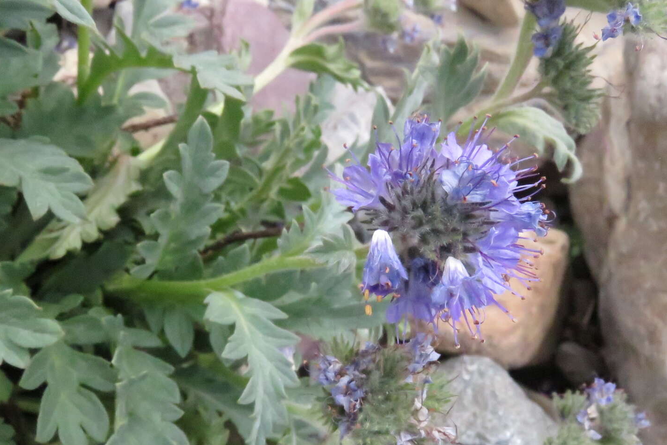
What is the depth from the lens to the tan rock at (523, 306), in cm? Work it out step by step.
Opposite edges: (521, 240), (521, 367)
True size across the view ≈ 3.2 cm
Size in the image = 367 − 240 = 127 px
Focal length ≈ 1630 px
Depth = focal length × true size / size in the image = 1630 × 3.2 / 127 = 41.1 cm
